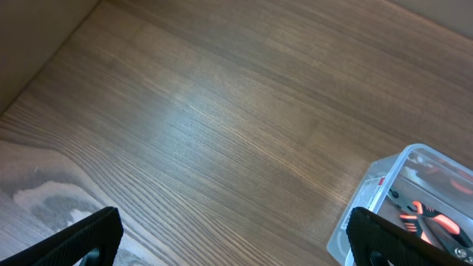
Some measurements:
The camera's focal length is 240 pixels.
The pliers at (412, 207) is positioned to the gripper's right.
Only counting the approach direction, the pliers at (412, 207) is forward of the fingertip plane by 20.5cm.
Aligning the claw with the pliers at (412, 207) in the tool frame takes 26.9cm right and 18.9cm down.
